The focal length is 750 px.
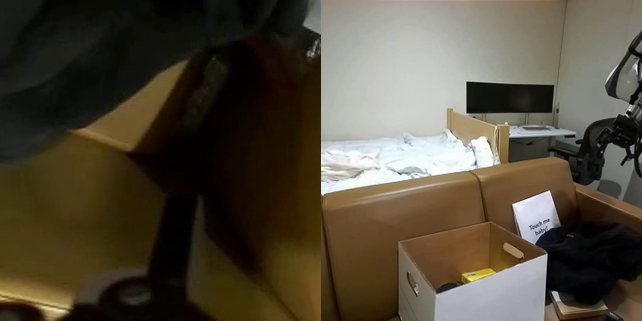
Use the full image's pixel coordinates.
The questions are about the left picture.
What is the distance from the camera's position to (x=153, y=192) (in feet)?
2.296

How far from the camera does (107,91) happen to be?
18.01 inches

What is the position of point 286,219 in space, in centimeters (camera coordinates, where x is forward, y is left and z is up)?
(62.3, -10.7, -5.0)

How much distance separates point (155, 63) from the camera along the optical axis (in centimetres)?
45.4

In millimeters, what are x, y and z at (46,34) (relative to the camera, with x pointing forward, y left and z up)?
(427, 62, 70)

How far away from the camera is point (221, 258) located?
0.647 m

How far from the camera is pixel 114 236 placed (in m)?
0.597

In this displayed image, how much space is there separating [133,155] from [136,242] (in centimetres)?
17.2

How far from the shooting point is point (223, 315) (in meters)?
0.564

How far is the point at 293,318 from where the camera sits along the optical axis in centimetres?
60.7

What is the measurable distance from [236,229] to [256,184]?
0.049 m

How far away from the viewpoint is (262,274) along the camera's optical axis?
640 millimetres

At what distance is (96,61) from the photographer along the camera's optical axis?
44.8 cm

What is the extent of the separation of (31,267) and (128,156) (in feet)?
0.861

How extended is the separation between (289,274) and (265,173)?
94mm

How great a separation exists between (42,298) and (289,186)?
0.771 feet

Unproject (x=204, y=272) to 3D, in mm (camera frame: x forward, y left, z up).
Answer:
(611, -36, -91)
